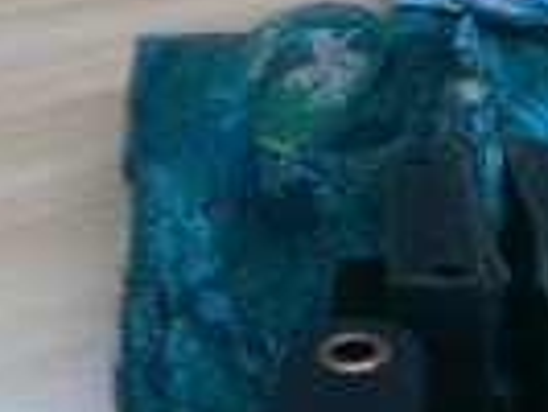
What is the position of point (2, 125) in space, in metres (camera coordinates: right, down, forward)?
(-0.062, -0.019, 0.217)

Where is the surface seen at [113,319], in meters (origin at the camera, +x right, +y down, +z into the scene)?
(-0.032, 0.023, 0.187)

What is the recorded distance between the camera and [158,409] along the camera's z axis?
0.553ft

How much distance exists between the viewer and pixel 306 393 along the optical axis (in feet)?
0.223

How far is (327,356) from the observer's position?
0.073 meters

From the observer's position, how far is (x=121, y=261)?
0.195m

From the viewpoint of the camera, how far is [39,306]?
0.620 ft

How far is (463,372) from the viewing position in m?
0.079

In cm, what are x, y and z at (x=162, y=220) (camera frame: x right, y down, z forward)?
(-2.2, 0.3, 18.6)

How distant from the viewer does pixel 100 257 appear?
0.644 ft

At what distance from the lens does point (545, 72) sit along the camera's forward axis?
0.220 m

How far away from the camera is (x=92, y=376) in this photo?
0.590ft
